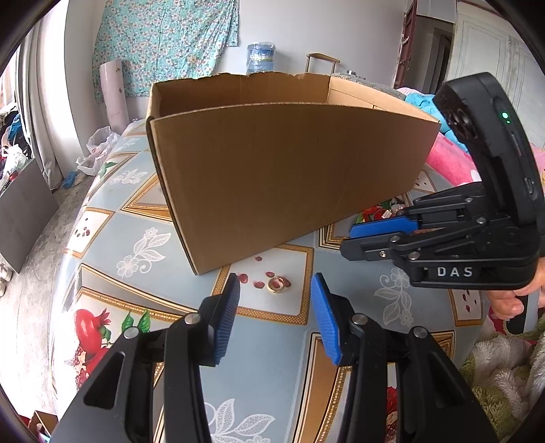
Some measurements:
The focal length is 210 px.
Question: Find the table and give the pixel.
Answer: (112, 218)

Question: What's the z-distance of the large open cardboard box located at (272, 170) from the camera in centimeters? Use a full sentence.
Answer: Seen from the camera, the large open cardboard box located at (272, 170) lies at a depth of 10.9 cm.

